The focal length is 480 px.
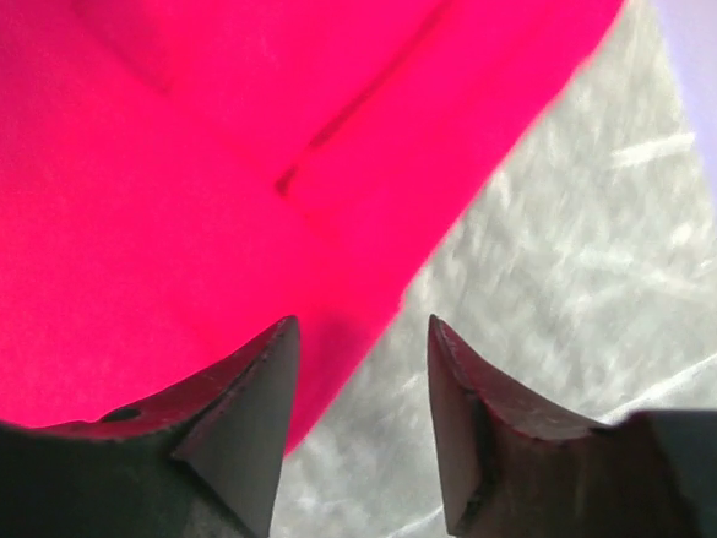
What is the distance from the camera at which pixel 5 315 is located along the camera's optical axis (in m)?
0.16

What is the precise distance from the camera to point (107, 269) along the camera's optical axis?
0.548 ft

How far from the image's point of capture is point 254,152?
0.18 meters

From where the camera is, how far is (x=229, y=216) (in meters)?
0.18

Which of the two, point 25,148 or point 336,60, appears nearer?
point 25,148

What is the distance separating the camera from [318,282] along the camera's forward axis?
19.9 cm

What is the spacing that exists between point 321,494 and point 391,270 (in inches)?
4.42

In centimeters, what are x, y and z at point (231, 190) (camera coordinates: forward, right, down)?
(17.9, -4.7, -2.9)

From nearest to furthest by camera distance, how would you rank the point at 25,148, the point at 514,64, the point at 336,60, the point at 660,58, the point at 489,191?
1. the point at 25,148
2. the point at 336,60
3. the point at 514,64
4. the point at 489,191
5. the point at 660,58

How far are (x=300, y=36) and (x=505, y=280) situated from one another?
0.15 m

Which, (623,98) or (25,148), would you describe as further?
(623,98)

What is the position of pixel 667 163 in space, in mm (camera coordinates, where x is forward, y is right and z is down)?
(266, 176, -60)

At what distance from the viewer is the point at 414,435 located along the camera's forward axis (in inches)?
9.46

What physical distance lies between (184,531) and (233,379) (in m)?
0.03

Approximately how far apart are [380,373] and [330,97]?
125 mm

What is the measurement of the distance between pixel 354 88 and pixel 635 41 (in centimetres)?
16.5

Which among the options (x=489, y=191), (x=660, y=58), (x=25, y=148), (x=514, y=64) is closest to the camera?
(x=25, y=148)

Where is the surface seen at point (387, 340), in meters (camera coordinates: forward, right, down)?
(0.228, 0.014, 0.033)

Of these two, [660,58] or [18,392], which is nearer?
[18,392]

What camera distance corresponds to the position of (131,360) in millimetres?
174

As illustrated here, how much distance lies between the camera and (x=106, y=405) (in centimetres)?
17.4

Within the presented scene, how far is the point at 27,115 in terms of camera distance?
15.8 cm

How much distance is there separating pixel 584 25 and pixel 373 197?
0.14m
